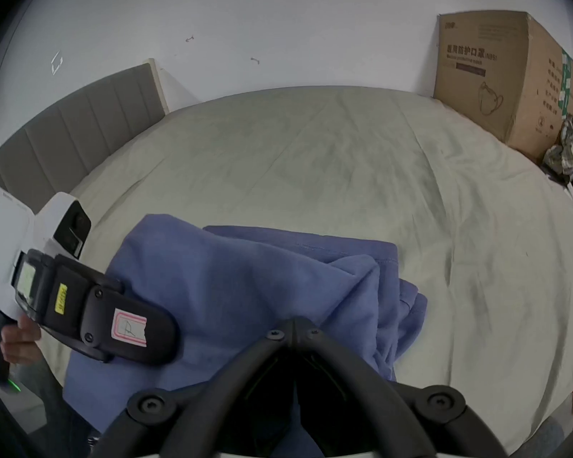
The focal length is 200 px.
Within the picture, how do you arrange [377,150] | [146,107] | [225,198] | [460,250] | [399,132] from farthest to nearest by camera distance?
[146,107] → [399,132] → [377,150] → [225,198] → [460,250]

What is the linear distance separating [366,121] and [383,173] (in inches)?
8.78

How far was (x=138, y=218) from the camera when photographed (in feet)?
0.792

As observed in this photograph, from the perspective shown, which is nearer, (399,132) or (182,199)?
(182,199)

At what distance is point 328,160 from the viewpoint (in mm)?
271

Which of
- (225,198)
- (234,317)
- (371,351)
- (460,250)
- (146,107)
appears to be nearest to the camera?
(371,351)

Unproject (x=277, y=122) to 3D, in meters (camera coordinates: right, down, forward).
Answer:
(-0.022, -0.240, 0.418)

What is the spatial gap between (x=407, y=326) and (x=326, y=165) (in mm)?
217

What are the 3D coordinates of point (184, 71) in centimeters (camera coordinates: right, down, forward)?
(-57.4, -86.2, 81.6)

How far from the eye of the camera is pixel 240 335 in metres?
0.112

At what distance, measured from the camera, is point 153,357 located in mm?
101

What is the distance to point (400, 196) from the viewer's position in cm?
20.4

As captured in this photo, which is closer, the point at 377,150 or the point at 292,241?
the point at 292,241

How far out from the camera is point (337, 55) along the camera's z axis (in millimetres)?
719

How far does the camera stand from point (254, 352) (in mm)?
71

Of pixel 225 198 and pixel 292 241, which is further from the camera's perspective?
pixel 225 198

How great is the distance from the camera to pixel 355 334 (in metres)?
0.098

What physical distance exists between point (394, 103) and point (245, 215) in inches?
24.57

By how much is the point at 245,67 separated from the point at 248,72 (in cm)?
2.9

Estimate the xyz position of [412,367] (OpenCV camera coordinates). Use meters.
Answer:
(0.080, 0.090, 0.095)

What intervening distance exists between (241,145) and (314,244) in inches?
10.68

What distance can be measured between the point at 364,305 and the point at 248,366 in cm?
7.4

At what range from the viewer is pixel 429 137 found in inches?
12.52
